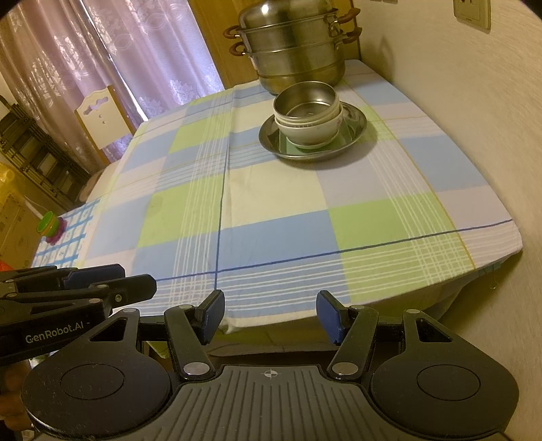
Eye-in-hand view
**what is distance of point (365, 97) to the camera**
The depth is 54.2 cm.

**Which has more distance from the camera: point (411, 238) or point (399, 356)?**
My answer is point (411, 238).

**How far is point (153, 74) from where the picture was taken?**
That's 138.9 cm.

